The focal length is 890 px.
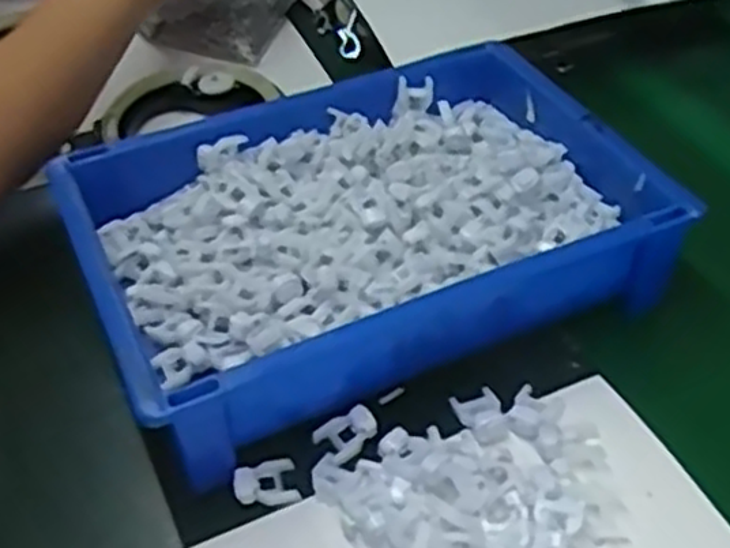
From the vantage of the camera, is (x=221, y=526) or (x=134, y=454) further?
(x=134, y=454)

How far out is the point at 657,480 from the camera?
1.356 feet

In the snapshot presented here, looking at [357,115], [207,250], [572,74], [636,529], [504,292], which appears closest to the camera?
[636,529]

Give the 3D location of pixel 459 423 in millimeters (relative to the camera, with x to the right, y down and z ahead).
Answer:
(46, 73, 439)

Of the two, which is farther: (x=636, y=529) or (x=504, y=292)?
(x=504, y=292)

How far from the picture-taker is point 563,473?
41.3cm

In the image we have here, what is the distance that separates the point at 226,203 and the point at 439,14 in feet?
1.778

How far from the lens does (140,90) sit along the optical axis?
63.1 centimetres

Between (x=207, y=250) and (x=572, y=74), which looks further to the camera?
(x=572, y=74)

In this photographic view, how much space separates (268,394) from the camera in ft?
1.341

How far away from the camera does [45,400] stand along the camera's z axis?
55.1 cm

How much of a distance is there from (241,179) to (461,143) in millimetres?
132

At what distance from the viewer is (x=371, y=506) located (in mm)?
395

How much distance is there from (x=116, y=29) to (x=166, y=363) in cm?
25.4

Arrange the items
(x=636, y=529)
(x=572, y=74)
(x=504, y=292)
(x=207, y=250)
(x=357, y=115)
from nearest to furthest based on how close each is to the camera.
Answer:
(x=636, y=529), (x=504, y=292), (x=207, y=250), (x=357, y=115), (x=572, y=74)

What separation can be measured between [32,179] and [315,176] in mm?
200

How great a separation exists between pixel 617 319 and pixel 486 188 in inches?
3.98

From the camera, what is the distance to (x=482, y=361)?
1.525 ft

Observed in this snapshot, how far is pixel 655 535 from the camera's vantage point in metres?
0.395

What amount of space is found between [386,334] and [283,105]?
0.186 metres

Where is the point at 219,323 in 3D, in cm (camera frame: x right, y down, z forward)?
(-7.4, 2.5, 45.5)

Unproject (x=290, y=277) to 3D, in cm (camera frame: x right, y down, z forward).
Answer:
(-3.9, 0.2, 47.2)

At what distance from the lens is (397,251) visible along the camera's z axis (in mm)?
475
